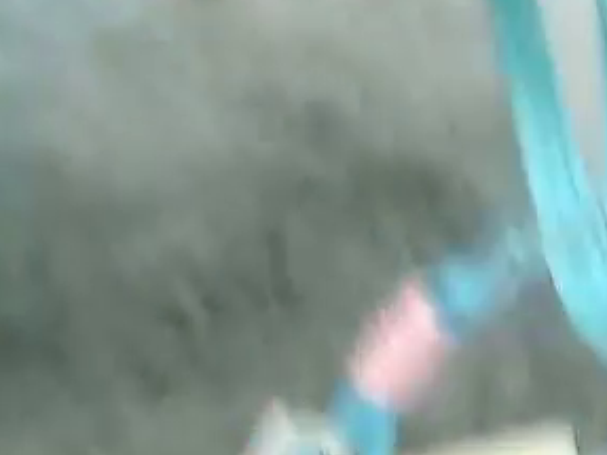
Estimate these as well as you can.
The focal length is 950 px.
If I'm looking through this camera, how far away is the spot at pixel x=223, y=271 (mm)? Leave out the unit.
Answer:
280
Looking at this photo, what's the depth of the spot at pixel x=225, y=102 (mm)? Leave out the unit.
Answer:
297
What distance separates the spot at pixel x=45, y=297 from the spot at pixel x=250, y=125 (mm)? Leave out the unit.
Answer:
78
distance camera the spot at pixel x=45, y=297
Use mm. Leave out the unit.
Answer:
268
